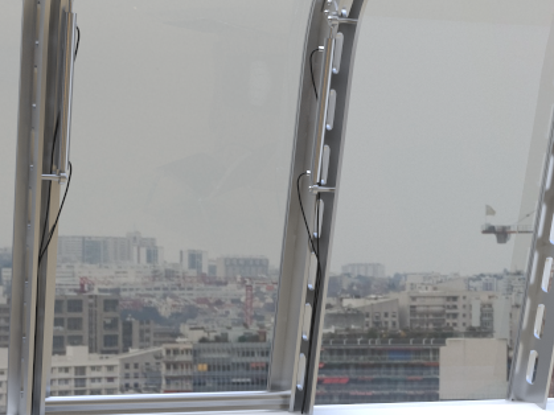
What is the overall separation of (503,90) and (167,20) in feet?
6.57

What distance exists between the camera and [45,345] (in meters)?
5.97

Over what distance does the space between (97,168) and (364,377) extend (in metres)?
2.03

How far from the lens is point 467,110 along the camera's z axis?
6730 millimetres

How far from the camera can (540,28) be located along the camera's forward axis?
264 inches

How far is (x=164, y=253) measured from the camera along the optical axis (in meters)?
6.32

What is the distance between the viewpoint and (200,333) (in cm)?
648

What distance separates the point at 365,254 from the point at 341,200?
14.2 inches

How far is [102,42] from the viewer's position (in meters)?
5.98

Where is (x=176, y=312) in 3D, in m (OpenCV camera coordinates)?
(-0.55, 0.58, 6.41)

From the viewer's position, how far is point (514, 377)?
284 inches

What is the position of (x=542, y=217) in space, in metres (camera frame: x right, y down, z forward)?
(1.60, 0.06, 7.02)

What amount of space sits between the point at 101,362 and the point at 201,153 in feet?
4.10

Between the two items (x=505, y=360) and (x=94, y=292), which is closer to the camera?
(x=94, y=292)

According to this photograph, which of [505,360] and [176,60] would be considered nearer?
[176,60]

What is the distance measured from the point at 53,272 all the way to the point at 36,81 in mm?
983

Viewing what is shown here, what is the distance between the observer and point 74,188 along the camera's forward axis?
609 cm

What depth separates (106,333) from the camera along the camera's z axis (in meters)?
6.31

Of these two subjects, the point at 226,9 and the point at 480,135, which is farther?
the point at 480,135

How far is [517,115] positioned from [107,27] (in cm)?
242

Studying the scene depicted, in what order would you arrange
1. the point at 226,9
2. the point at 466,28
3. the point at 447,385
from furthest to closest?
1. the point at 447,385
2. the point at 466,28
3. the point at 226,9

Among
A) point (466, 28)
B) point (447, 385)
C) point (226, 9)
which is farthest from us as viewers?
point (447, 385)

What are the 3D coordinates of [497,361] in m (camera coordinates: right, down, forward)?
(1.37, 0.95, 7.18)
